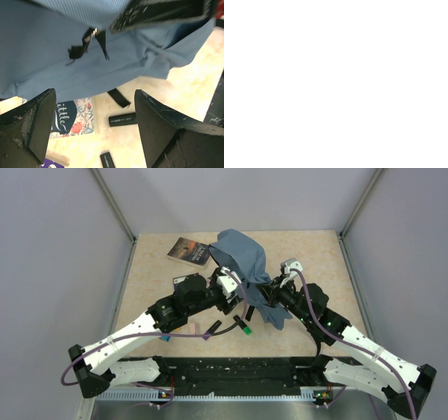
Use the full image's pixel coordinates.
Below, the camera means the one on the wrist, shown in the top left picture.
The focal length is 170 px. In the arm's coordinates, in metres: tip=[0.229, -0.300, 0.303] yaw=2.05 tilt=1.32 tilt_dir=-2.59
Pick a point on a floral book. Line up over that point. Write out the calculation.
Floral book: pixel (75, 116)
Going straight down, the gripper lands at: (126, 131)
Error right in the image ≈ -0.122 m
Error up in the image ≈ 0.037 m
Image right, in the arm's axes = (cos(yaw), sin(yaw)) = (cos(2.05), sin(2.05)) = (-0.461, 0.887)
Image up, in the arm's axes = (-sin(yaw), cos(yaw)) = (-0.887, -0.461)
Move = error right * image right + error up * image up = -0.122 * (-0.461, 0.887) + 0.037 * (-0.887, -0.461) = (0.023, -0.125) m
Target = tip + move = (0.229, -0.300) + (0.023, -0.125) = (0.252, -0.425) m
Length of the move = sqrt(0.023^2 + (-0.125)^2) = 0.127 m
Lined up to begin with (within 0.02 m)? 0.127 >= 0.02, so no
